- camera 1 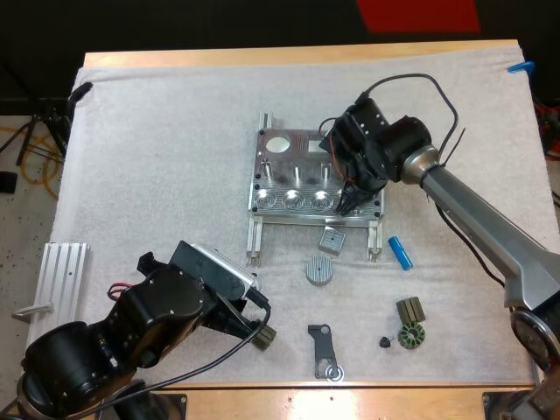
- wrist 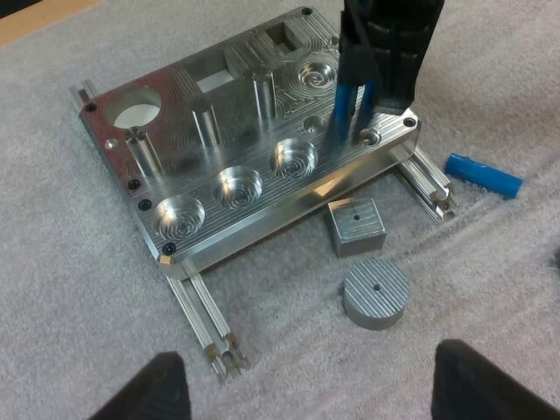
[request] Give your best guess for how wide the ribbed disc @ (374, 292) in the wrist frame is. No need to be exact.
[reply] 49 millimetres
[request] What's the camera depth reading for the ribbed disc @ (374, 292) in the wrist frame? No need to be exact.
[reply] 407 millimetres
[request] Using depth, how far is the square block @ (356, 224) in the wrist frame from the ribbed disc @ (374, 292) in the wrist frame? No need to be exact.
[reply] 60 millimetres
